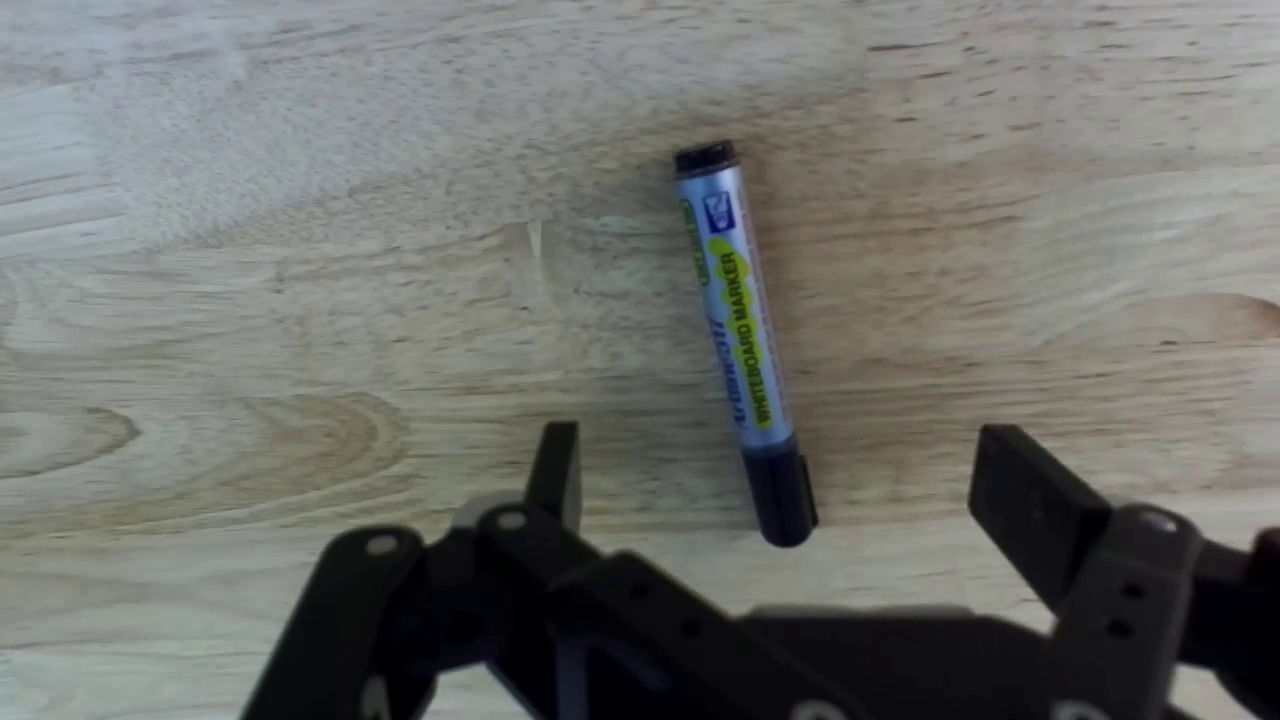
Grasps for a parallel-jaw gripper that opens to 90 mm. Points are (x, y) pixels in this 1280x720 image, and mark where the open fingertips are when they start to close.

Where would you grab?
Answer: [[685, 368], [813, 338]]

